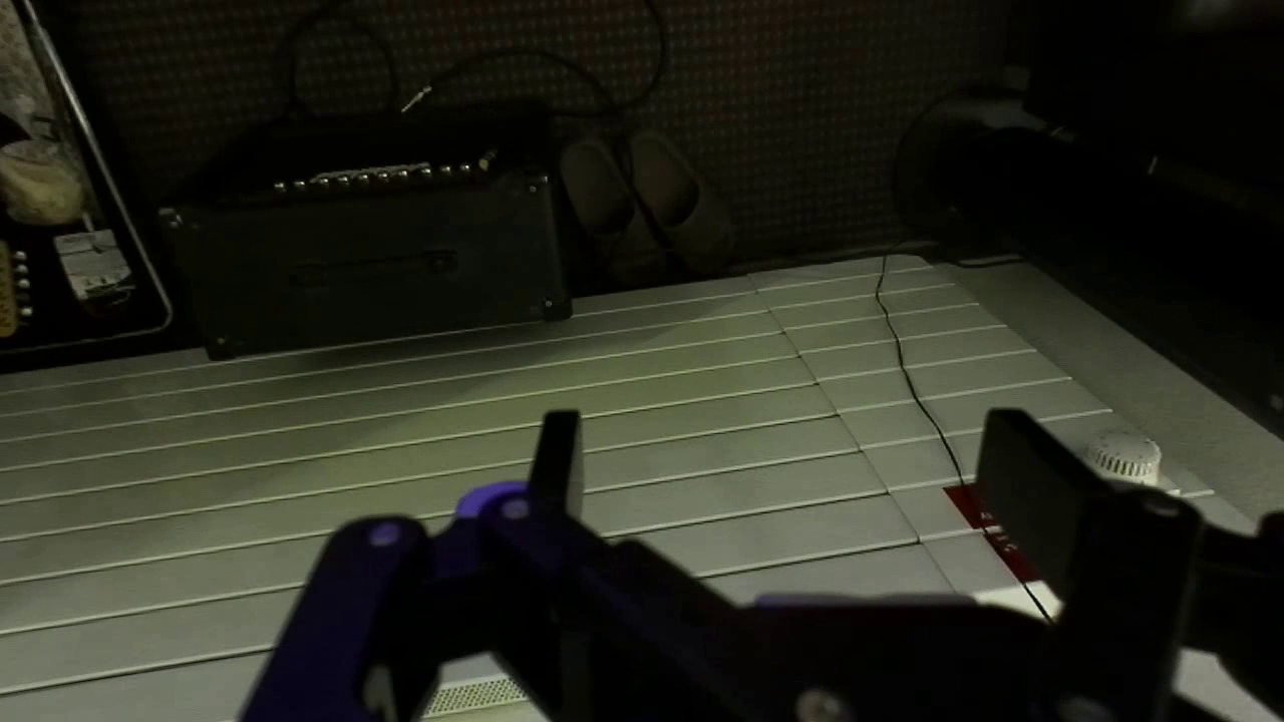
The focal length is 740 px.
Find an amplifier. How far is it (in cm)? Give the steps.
Position in the image: (358, 229)
Opposite edges: (171, 249), (559, 204)
Size in the image = √((559 - 171)² + (249 - 204)²) = 391 px
Real size ≈ 47.2 cm
Distance = focal length · real size / size in the image = 740 · 47.2 / 391 = 89.3 cm
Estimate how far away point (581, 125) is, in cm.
123.5
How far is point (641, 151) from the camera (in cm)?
124.9
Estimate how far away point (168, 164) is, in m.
1.178
